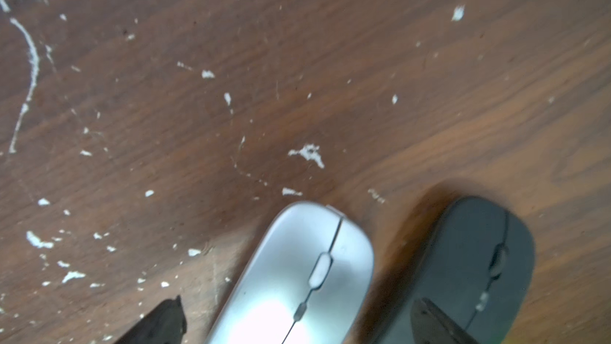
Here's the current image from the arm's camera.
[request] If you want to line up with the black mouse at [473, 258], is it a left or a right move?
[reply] right
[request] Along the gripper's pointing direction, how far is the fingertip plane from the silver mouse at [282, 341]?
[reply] 1.2 centimetres
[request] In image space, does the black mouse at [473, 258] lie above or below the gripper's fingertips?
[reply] above
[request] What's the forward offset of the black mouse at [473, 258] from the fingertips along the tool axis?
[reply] 2.9 centimetres
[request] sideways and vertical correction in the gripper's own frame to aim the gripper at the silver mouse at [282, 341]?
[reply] left 0.4 centimetres / down 3.2 centimetres
